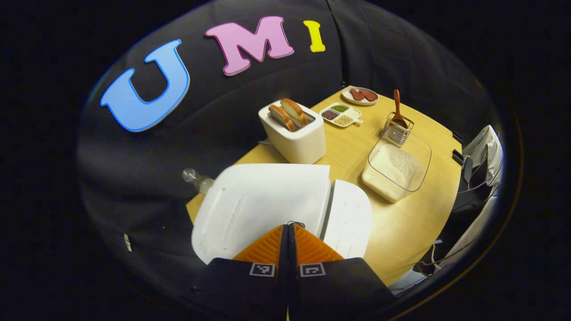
Compute the norm of the vector from the surface at (224, 159) to the surface at (233, 218). Use a full sentence.
Answer:
The vector from the surface at (224, 159) to the surface at (233, 218) has a length of 466 mm.
which one closer to camera, the surface at (316, 225) or the surface at (233, 218)? Use a full sentence.
Answer:
When the surface at (316, 225) and the surface at (233, 218) are compared by distance to the camera, the closer is the surface at (316, 225).
Give me the range from the camera to the surface at (224, 159). Use a full sentence.
Answer:
The camera is separated from the surface at (224, 159) by 589 mm.
How far is it from the surface at (337, 240) over to the surface at (293, 121)? Use a full sentence.
Answer:
The distance from the surface at (337, 240) to the surface at (293, 121) is 355 mm.
camera distance: the surface at (331, 241) less than the surface at (293, 121)?
Answer:
Yep.
From the camera, how far is the surface at (337, 240)? Use a full sentence.
Answer:
The estimated depth of the surface at (337, 240) from the camera is 138 mm.
